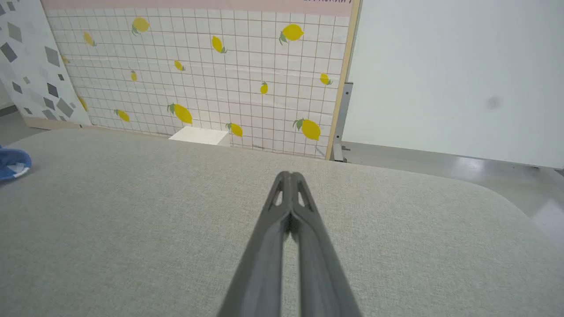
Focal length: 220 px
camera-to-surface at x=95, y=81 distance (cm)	98.5
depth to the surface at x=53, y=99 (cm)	108.7
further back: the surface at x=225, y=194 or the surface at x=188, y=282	surface at x=225, y=194
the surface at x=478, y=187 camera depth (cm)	40.6
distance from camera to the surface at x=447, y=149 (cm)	104.2
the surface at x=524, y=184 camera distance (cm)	97.5
